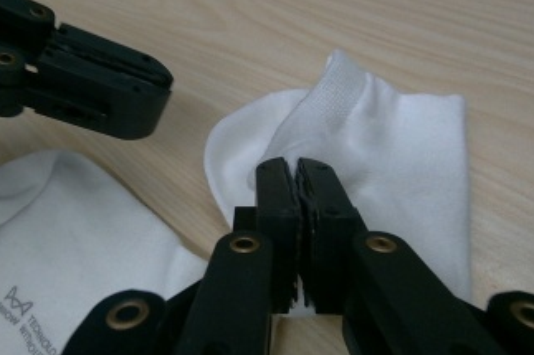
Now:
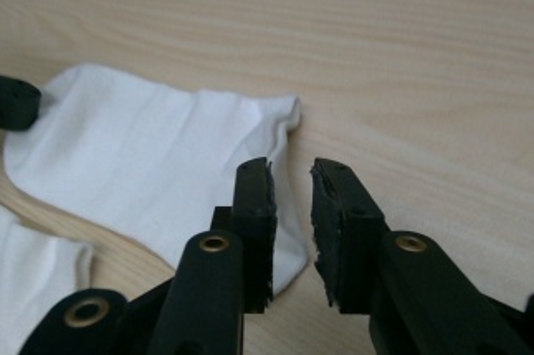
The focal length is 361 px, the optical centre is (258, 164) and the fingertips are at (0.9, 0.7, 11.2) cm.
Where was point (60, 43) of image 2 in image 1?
[207, 20]
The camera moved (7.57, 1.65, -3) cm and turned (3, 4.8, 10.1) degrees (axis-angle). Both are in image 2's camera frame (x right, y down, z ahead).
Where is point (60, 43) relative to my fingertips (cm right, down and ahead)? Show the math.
Match in image 1: (207, 20)
Lens distortion: small
With the camera's turn undone = (207, 20) rotated by (-3, -4.8, -10.1) degrees = (154, 53)
Parallax in x = 154 - 60 = 94 px
Pixels from centre = 154 - 258 = -104 px
Depth = (focal length * move right - pixels from centre * move ahead) / parallax = (361 * 7.57 - (-104) * (-3)) / 94 = (2732.77 - 312) / 94 = 2420.77 / 94 = 25.8 cm
Right of the camera: about -14.4 cm
Down from the camera: about -8.7 cm
From the fingertips = (right, down, depth) - fingertips = (-14.4, -8.7, 25.8) - (0.9, 0.7, 11.2) = (-15.3, -9.4, 14.6) cm
Is that point where the fingertips would close? no
